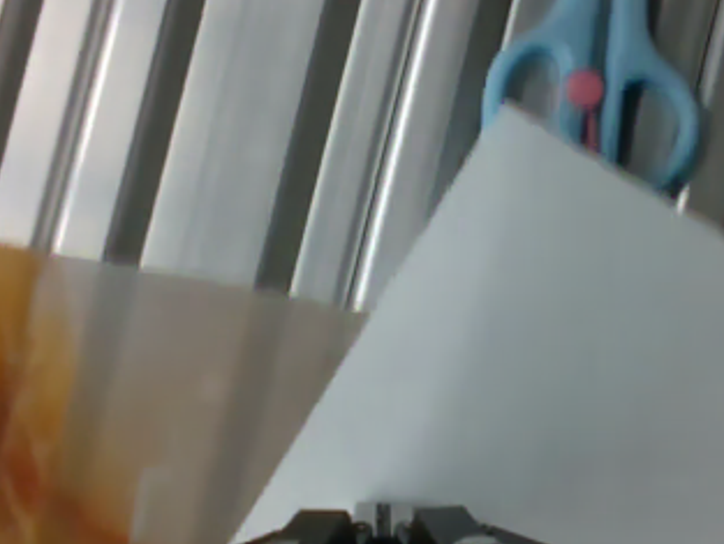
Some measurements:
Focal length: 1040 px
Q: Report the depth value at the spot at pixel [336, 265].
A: It's 27.9 cm away.
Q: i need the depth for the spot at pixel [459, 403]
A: Roughly 27.1 cm.
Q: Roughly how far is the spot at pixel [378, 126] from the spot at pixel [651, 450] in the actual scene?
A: The distance is about 11.1 cm.
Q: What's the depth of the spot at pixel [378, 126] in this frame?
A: Maybe 27.9 cm.
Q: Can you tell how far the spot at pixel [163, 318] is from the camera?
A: Around 27.5 cm.
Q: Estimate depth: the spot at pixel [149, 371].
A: Somewhere near 27.5 cm.
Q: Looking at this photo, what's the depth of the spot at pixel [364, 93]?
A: 27.9 cm.
